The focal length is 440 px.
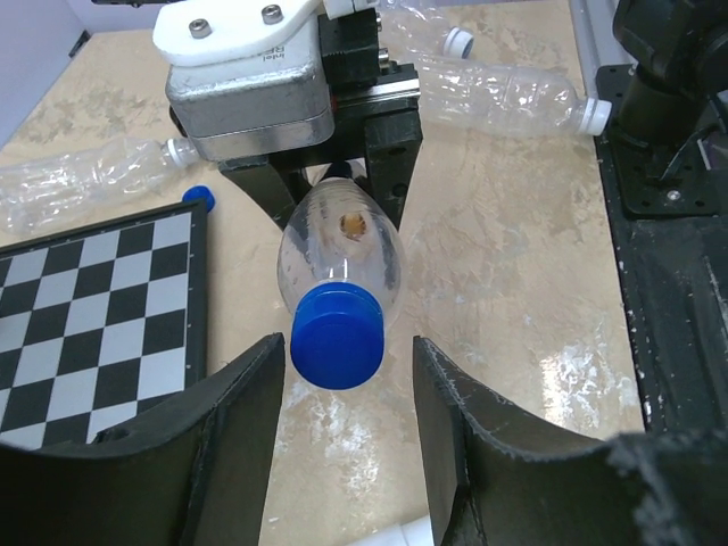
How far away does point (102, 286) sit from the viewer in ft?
1.271

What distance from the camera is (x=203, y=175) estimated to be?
1.564 ft

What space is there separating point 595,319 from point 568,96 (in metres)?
0.202

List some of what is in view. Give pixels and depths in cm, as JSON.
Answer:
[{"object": "cap", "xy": [337, 333], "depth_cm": 13.3}]

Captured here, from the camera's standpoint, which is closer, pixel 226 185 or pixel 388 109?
pixel 388 109

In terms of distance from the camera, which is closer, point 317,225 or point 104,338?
point 317,225

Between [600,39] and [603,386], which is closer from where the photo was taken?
[603,386]

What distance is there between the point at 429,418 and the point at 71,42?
2.834 feet

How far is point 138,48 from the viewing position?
2.123 feet

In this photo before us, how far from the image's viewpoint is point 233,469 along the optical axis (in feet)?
0.306

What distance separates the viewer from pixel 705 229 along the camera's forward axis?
0.351 meters

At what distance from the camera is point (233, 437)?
9.3cm

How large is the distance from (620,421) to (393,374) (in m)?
0.156

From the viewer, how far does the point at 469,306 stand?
0.352m

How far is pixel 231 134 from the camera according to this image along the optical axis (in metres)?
0.124

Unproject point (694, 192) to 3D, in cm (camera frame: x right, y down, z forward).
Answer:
(26.8, -7.0, 36.4)

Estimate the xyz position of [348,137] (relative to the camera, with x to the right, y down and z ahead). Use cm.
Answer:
(-0.9, -5.8, 18.3)

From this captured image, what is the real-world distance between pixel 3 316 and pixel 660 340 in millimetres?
534
